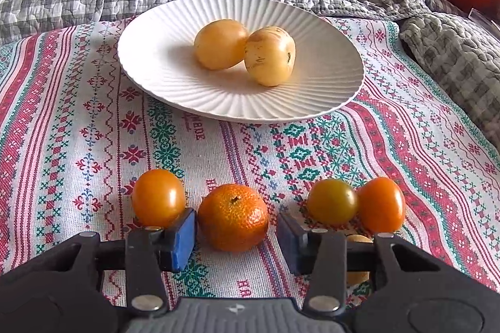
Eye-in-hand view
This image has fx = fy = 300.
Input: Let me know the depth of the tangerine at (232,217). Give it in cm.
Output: 14.9cm
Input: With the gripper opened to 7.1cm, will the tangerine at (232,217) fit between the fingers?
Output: yes
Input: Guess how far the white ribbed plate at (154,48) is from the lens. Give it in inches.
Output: 9.9in
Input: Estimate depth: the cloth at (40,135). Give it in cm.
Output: 19.7cm
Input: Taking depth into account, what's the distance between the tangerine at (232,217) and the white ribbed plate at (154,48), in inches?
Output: 6.9in
